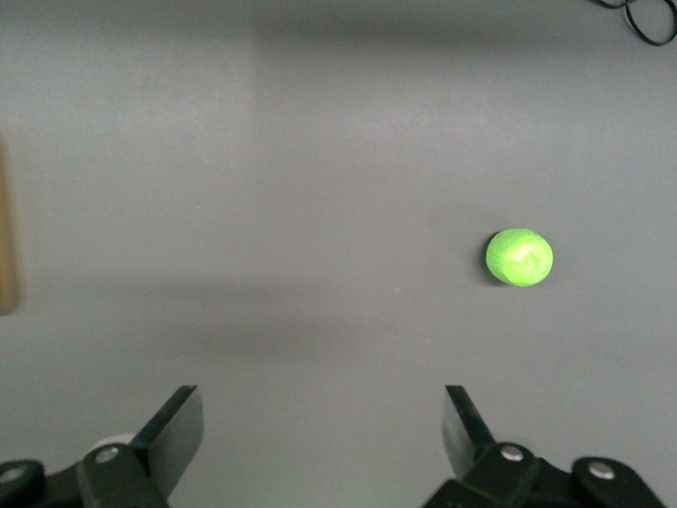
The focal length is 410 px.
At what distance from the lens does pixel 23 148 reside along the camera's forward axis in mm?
534

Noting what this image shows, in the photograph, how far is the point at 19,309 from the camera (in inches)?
22.83

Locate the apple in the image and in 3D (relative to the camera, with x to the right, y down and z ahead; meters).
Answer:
(518, 257), at (0.209, 0.002, 0.479)

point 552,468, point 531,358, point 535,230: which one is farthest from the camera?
point 531,358

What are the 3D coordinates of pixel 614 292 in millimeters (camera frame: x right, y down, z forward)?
(375, 51, 557)

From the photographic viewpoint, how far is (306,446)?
615mm

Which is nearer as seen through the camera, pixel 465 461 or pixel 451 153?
pixel 465 461

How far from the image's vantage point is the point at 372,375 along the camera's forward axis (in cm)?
58.9

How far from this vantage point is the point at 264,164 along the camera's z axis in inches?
20.95

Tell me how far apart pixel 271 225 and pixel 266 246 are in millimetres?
29

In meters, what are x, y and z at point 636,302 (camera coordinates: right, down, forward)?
(0.407, 0.064, 0.559)

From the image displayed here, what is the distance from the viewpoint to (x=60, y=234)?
55.7 centimetres

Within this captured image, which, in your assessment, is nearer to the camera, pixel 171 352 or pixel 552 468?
pixel 552 468

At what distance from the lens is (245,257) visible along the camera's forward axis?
0.56 metres

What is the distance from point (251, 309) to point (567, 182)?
45.6 centimetres

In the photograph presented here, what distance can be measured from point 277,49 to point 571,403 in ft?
2.08

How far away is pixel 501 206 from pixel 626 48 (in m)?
0.24

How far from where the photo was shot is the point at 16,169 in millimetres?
540
